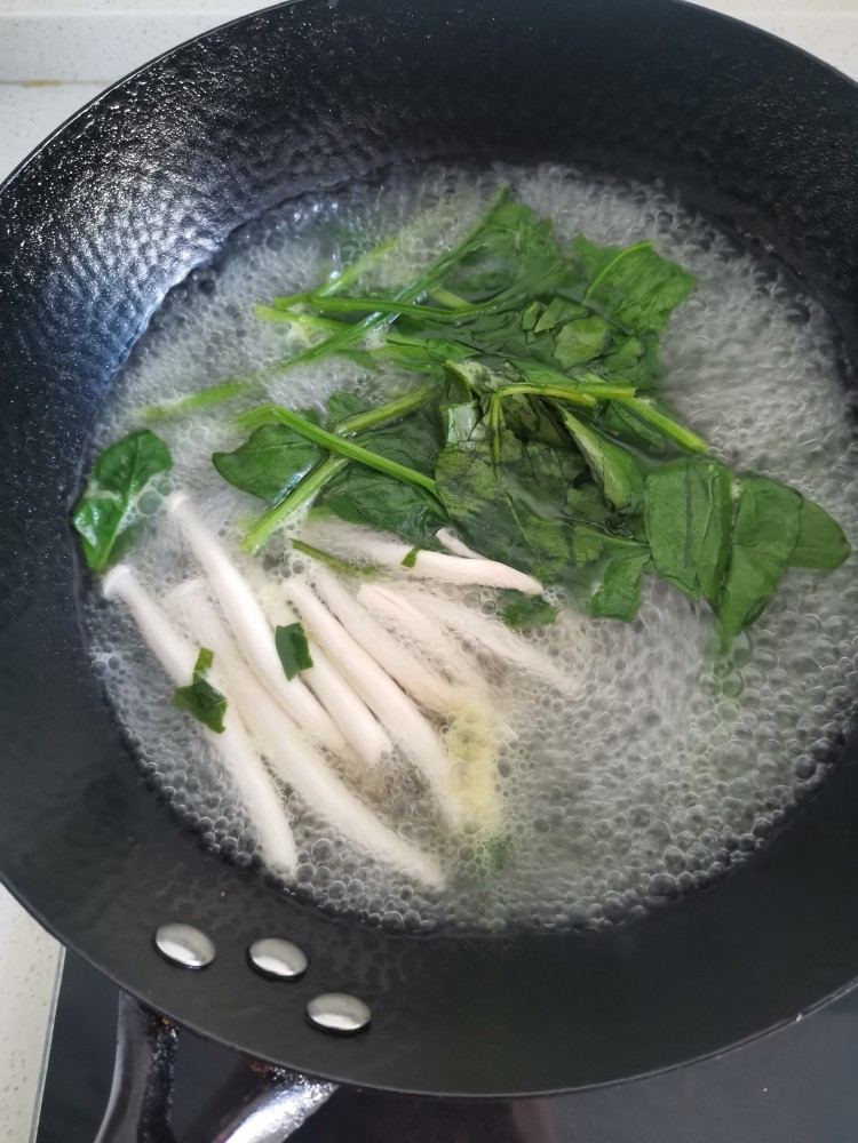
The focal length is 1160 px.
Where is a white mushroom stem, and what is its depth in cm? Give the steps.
Pixel: (232, 724)
Endpoints: (118, 566), (296, 861)
Apparent span = √((296 − 118)² + (861 − 566)²) = 345 px
Real span ≈ 10.6 cm
Depth = focal length × real span / apparent span = 1160 × 10.6 / 345 = 35.6 cm
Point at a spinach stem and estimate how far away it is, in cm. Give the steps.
Pixel: (406, 292)
Endpoints: (280, 367), (507, 198)
Apparent span = √((507 − 280)² + (367 − 198)²) = 283 px
Real span ≈ 9.8 cm
Depth = focal length × real span / apparent span = 1160 × 9.8 / 283 = 40.2 cm
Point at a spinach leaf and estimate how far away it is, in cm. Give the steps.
Pixel: (756, 551)
Endpoints: (727, 647), (777, 485)
Apparent span = √((777 − 727)² + (647 − 485)²) = 170 px
Real span ≈ 5.2 cm
Depth = focal length × real span / apparent span = 1160 × 5.2 / 170 = 35.5 cm
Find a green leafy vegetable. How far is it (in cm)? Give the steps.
Pixel: (690, 524)
Endpoints: (686, 458), (694, 598)
Apparent span = √((694 − 686)² + (598 − 458)²) = 140 px
Real span ≈ 4.3 cm
Depth = focal length × real span / apparent span = 1160 × 4.3 / 140 = 35.6 cm
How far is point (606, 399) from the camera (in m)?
0.374
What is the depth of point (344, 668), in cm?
36.2
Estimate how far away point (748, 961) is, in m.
0.315
